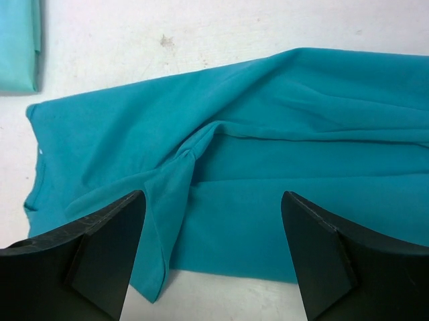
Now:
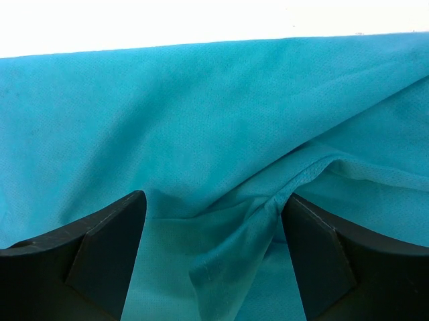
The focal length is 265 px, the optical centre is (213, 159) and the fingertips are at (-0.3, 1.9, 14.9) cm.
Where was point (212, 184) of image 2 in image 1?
[163, 148]
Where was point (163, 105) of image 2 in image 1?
[138, 111]
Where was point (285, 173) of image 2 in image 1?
[197, 135]
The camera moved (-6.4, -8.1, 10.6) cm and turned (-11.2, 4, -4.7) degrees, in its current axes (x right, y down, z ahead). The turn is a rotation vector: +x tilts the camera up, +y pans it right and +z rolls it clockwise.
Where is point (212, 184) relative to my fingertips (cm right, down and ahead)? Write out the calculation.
Match in image 1: (163, 148)
Lens distortion: small
With the camera's turn undone = (163, 148) rotated by (11.2, -4, 4.7) degrees = (145, 89)
Shift in y = 89 - 184 = -95 px
Pixels from centre = 89 - 159 = -70 px
Depth = (focal length * move down - pixels from centre * move ahead) / shift = (265 * (-8.1) - (-70) * 10.6) / (-95) = (-2146.5 - (-742)) / (-95) = -1404.5 / (-95) = 14.8 cm
Right of the camera = (x - centre x) * depth / focal length = (212 - 213) * 14.8 / 265 = -0.1 cm
Down from the camera = (y - centre y) * depth / focal length = (184 - 159) * 14.8 / 265 = 1.4 cm
Offset = (right, down, depth) - fingertips = (-0.1, 1.4, 14.8) - (-0.3, 1.9, 14.9) = (0.2, -0.5, -0.1) cm
Would closing now pinch that exact spot? yes
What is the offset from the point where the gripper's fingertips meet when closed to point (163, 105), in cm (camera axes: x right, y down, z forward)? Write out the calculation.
Match in image 1: (138, 111)
Lens distortion: small
With the camera's turn undone = (138, 111) rotated by (11.2, -4, 4.7) degrees = (119, 46)
Shift in y = 46 - 105 = -59 px
Pixels from centre = 46 - 159 = -113 px
Depth = (focal length * move down - pixels from centre * move ahead) / shift = (265 * (-8.1) - (-113) * 10.6) / (-59) = (-2146.5 - (-1197.8)) / (-59) = -948.7 / (-59) = 16.1 cm
Right of the camera = (x - centre x) * depth / focal length = (163 - 213) * 16.1 / 265 = -3.0 cm
Down from the camera = (y - centre y) * depth / focal length = (105 - 159) * 16.1 / 265 = -3.3 cm
Offset = (right, down, depth) - fingertips = (-3.0, -3.3, 16.1) - (-0.3, 1.9, 14.9) = (-2.7, -5.2, 1.2) cm
Would closing now pinch that exact spot? no
